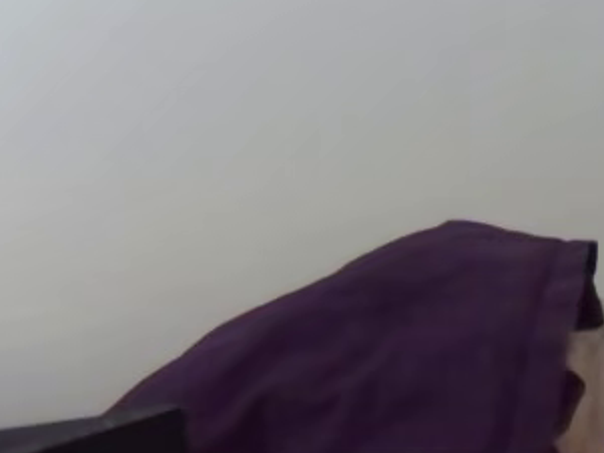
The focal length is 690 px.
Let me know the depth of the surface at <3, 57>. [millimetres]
Estimated at 653mm.

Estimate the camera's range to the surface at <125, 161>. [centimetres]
66.6cm or so.

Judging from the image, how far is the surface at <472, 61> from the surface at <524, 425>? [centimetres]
About 47.8cm, straight-line.

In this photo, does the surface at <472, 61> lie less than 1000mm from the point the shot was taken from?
yes

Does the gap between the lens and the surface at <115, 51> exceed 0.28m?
yes

